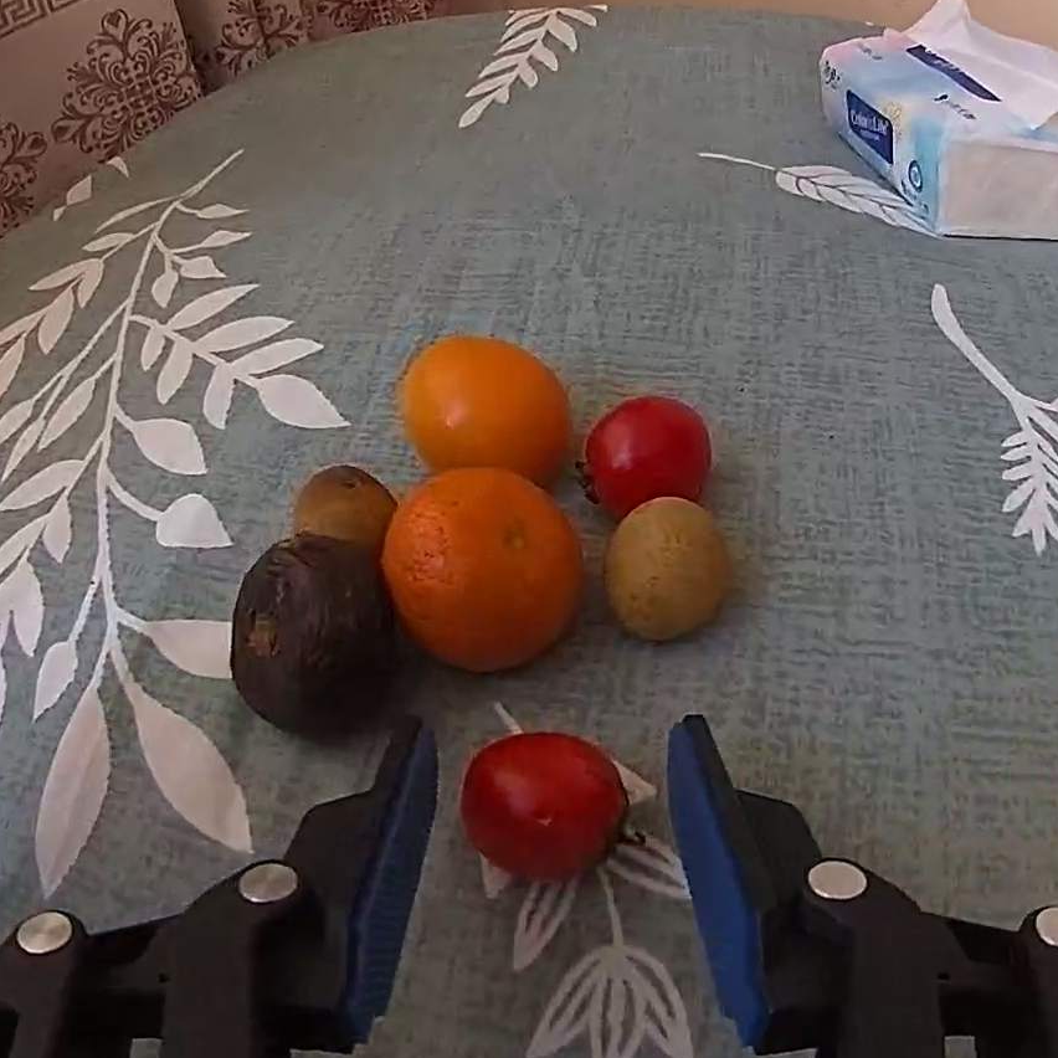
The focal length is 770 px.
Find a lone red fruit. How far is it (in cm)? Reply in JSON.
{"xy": [545, 806], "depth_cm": 11.8}
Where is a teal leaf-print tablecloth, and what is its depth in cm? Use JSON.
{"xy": [804, 481], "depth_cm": 18.0}
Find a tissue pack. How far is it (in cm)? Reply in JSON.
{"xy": [971, 133], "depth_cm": 21.4}
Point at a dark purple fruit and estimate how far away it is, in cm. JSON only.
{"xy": [313, 632], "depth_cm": 13.6}
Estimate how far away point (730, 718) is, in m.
0.145
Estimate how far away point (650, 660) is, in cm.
15.6
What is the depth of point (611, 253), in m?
0.251
